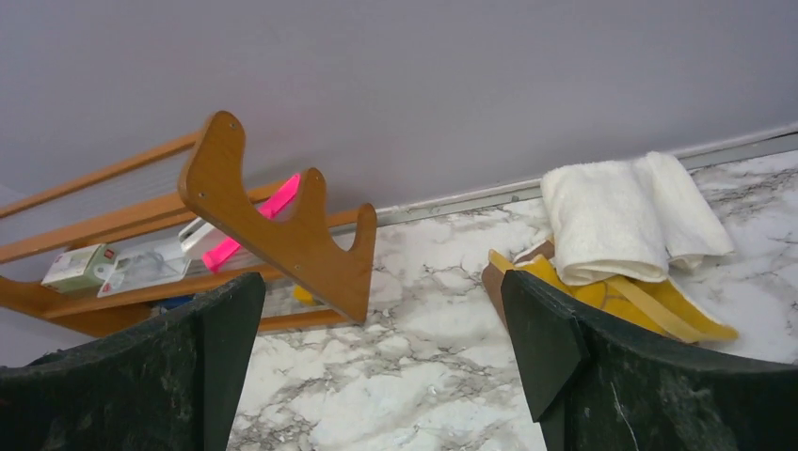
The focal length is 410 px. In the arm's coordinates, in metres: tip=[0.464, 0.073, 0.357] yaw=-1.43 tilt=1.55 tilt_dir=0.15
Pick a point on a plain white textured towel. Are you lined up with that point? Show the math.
Plain white textured towel: at (632, 218)
Going straight down, the gripper lands at: (539, 443)
Gap right in the picture ≈ 0.142 m
Gap up in the picture ≈ 0.175 m
Picture right, in the arm's axes = (cos(yaw), sin(yaw)) = (cos(-1.43), sin(-1.43)) = (0.140, -0.990)
Picture up, in the arm's axes = (-sin(yaw), cos(yaw)) = (0.990, 0.140)
Move = gap right · picture right + gap up · picture up = 0.142 · (0.140, -0.990) + 0.175 · (0.990, 0.140) = (0.193, -0.116) m
New position = tip + move = (0.464, 0.073) + (0.193, -0.116) = (0.657, -0.043) m
Length of the move = √(0.193² + (-0.116)²) = 0.225 m
Lined up (within 0.02 m)? 0.225 ≥ 0.02, so no
